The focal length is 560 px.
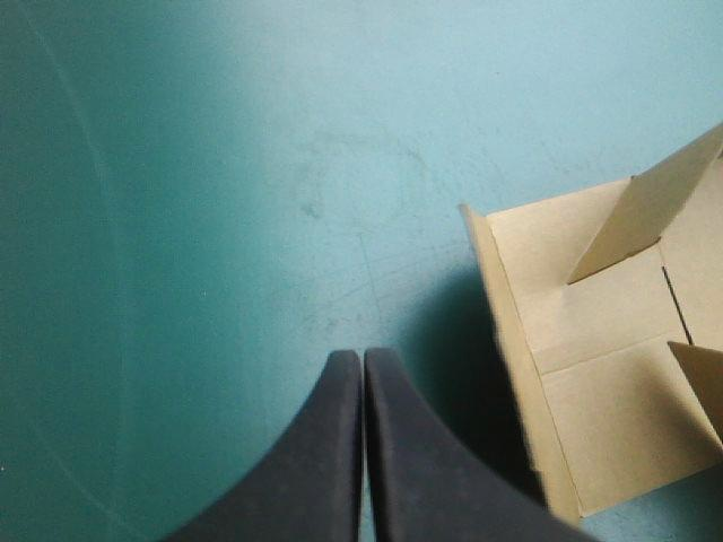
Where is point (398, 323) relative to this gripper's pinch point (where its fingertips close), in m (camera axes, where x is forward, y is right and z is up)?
(0.235, 0.025, -0.020)

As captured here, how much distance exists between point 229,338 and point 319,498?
0.29 meters

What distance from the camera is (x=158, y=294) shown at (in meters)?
0.35

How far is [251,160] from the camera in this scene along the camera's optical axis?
0.40m

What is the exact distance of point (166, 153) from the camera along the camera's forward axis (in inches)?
15.58

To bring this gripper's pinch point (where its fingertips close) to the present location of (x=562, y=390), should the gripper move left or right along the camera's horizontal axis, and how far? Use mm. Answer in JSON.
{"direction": "right", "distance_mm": 118}

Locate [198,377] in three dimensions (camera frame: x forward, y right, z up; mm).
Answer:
(331, -94, -80)

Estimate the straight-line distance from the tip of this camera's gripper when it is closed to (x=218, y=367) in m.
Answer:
0.23

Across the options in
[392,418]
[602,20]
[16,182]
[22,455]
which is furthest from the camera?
[602,20]

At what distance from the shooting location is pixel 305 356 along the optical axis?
342mm

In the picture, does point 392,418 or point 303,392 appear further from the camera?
point 303,392

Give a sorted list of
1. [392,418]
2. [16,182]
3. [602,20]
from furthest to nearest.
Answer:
[602,20], [16,182], [392,418]

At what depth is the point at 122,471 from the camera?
1.007 feet

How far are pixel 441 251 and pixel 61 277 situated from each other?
24.3 centimetres

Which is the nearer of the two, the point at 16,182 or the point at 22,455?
the point at 22,455

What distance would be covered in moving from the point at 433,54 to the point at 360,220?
16.6 cm

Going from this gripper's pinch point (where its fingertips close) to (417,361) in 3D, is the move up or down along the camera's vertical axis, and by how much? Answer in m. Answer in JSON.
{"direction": "down", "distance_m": 0.042}

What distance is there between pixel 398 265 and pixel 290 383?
0.10 m

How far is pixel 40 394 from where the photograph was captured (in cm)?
32.1

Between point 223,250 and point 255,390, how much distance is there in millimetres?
94

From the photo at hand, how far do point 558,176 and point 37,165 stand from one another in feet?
1.20

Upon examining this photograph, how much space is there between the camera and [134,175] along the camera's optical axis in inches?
15.20

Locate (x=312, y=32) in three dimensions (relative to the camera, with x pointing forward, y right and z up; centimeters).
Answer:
(45.6, -3.6, 17.2)

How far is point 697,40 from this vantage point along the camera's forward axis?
0.49m

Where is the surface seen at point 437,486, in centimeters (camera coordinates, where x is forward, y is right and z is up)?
(6.9, 1.0, -3.0)

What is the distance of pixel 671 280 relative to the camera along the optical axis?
1.170 feet

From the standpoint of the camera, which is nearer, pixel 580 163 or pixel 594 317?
pixel 594 317
